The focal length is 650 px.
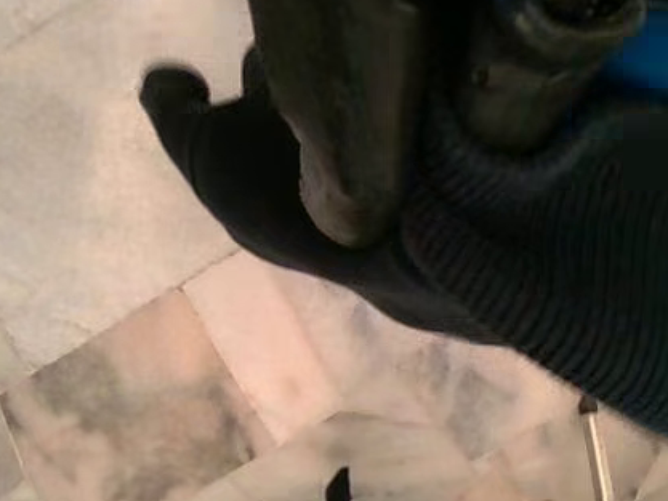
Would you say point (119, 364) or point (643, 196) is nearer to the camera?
point (643, 196)

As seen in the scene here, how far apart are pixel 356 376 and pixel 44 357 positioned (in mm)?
383

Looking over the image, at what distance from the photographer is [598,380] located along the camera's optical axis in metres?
0.075

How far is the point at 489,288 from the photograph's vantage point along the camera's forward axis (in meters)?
0.076

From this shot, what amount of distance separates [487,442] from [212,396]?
441 millimetres

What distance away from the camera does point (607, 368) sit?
2.91 inches

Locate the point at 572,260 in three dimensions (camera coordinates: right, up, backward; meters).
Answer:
(0.027, -0.001, -0.072)

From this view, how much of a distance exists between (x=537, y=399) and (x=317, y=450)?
1.143ft

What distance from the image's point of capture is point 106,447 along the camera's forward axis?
0.854 metres

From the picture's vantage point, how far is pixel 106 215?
82.3cm

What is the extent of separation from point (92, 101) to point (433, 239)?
0.877m

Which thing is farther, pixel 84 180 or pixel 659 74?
pixel 84 180

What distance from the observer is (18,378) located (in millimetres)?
793

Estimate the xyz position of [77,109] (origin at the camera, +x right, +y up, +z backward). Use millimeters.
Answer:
(-332, 183, -865)

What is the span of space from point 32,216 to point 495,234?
33.96 inches

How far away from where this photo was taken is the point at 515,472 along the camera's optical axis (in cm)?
106.1

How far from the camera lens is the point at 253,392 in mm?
831

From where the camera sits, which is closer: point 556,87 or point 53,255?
point 556,87

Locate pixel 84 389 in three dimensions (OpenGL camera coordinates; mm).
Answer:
(-307, -172, -816)

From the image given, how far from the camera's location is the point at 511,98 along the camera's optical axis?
66 mm
